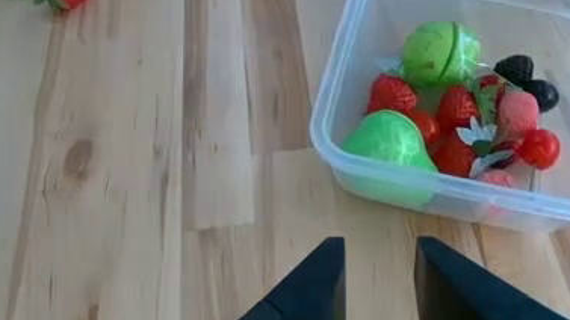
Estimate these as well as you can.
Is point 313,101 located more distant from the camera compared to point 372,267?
yes
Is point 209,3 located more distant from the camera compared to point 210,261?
yes
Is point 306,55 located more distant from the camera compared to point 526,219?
yes
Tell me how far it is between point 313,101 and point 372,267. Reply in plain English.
approx 12.2 cm
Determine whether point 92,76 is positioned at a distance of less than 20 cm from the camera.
no
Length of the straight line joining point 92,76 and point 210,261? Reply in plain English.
That's roughly 16.0 cm.
